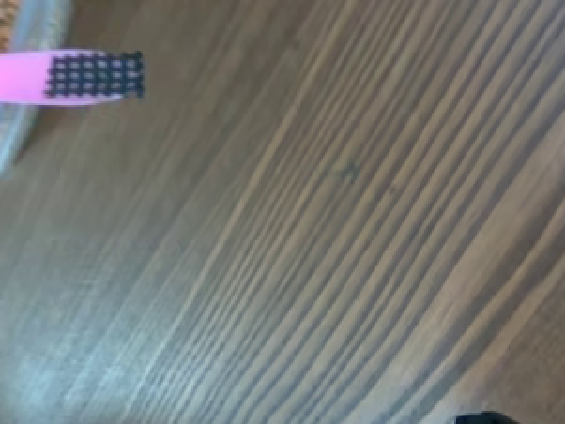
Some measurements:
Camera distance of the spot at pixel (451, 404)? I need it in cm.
32.3 cm

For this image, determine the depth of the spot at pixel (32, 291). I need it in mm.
335 mm

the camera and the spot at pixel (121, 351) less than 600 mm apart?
Yes

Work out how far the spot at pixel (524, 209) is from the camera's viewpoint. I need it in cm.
30.4 cm

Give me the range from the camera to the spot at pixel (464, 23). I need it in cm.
29.1 cm

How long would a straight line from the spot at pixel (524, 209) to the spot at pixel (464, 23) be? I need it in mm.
89 mm

